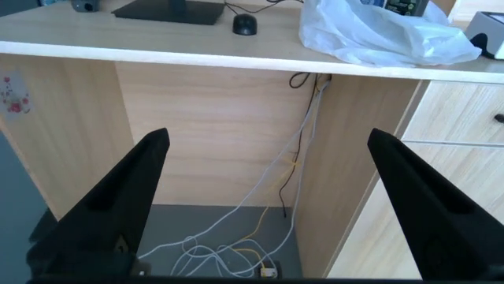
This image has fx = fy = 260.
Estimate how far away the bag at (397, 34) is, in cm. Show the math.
Real size ≈ 24.7 cm
Edges: (299, 30), (467, 38)
Apparent size = √((467 − 299)² + (38 − 30)²) = 168 px
Depth = focal length × real size ÷ apparent size = 260 × 24.7 ÷ 168 = 38.2 cm
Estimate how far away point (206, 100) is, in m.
0.938
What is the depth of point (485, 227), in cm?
7.2
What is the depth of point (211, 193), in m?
1.235
